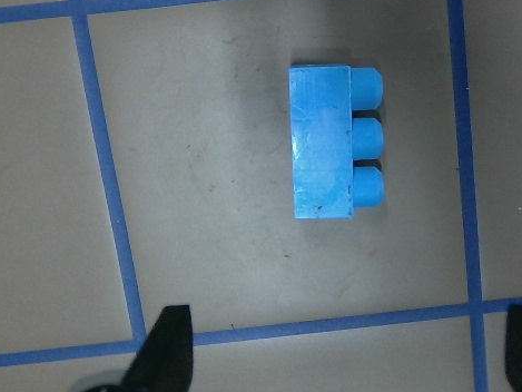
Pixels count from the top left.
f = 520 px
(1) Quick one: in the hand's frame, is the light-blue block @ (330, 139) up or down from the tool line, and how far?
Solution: Up: 0.033 m.
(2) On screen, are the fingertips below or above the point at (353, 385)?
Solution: Above.
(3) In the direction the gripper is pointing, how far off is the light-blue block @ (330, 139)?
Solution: About 0.159 m.
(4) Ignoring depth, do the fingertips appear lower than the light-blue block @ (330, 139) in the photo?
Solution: Yes.
